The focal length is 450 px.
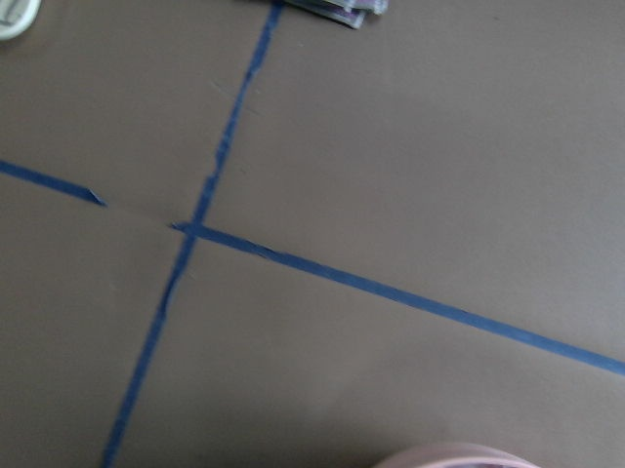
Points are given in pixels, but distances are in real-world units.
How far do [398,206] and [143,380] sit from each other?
24.7 cm

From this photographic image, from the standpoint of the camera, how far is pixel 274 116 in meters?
0.36

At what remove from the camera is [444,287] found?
0.36m

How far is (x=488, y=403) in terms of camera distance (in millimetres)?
357

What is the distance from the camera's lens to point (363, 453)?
356 millimetres

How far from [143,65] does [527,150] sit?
0.32 meters

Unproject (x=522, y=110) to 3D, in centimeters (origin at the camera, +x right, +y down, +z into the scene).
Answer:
(16.9, -9.9, 36.4)

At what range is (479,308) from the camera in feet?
1.18

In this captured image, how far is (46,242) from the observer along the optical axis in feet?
1.19

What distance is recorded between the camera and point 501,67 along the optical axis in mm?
366

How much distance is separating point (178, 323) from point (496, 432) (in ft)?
0.88

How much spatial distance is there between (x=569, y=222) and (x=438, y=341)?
14.2 centimetres

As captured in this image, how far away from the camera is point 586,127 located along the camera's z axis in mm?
363

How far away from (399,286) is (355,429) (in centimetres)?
11.8

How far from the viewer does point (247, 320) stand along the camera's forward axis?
1.180 ft

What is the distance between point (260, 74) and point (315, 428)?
0.942 feet

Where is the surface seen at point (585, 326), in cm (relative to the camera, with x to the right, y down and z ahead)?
(21.7, 7.5, 36.0)

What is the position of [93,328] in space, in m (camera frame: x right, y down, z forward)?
(-0.175, 0.076, 0.359)
